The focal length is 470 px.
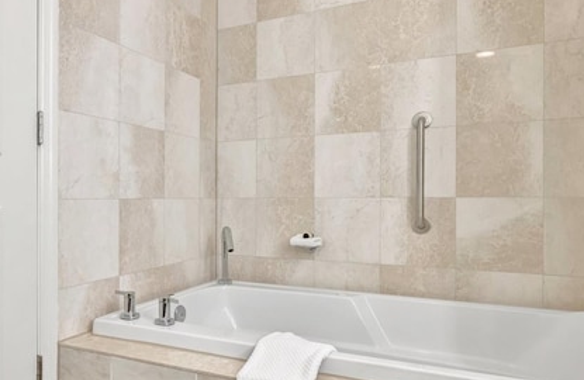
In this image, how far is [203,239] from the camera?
2505 mm

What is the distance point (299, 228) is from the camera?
2.48m

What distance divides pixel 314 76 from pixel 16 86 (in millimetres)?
1457

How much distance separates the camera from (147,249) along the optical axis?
204cm

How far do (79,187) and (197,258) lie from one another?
92 centimetres

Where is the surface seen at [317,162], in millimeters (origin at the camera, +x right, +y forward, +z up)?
(120, 2443, 139)

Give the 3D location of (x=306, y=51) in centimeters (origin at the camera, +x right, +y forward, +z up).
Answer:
(6, 248, 72)

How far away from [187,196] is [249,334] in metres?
1.03

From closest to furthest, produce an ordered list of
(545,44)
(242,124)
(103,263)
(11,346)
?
(11,346) < (103,263) < (545,44) < (242,124)

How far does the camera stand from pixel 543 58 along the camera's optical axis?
2104 millimetres

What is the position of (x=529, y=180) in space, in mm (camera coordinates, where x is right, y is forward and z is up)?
(984, 2114, 35)

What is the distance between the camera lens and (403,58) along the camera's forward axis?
2.30 metres

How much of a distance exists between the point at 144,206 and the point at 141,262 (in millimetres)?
252

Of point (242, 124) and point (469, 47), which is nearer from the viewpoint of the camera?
point (469, 47)

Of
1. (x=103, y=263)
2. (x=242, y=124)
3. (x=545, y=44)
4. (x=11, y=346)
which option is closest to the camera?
(x=11, y=346)

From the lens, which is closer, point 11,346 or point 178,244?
point 11,346

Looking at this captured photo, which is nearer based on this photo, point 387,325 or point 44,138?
point 44,138

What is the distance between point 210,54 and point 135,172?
3.08 ft

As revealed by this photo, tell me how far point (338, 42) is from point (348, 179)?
27.1 inches

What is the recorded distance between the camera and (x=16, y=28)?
1.44 meters

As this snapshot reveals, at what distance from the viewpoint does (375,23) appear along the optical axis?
2357 millimetres

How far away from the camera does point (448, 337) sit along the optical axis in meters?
2.10

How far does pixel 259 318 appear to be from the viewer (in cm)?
232
